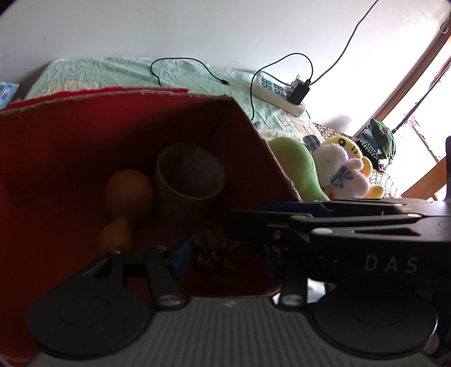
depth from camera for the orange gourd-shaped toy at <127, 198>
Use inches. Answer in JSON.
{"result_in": 7.6}

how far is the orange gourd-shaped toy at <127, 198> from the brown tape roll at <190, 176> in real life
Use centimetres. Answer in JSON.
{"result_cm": 10.6}

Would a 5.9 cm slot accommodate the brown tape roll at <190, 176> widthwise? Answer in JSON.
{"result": false}

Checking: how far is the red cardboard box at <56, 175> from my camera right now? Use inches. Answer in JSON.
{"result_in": 7.3}

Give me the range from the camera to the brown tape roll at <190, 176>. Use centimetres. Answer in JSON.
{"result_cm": 28.3}

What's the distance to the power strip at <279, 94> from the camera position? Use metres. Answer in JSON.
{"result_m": 0.558}

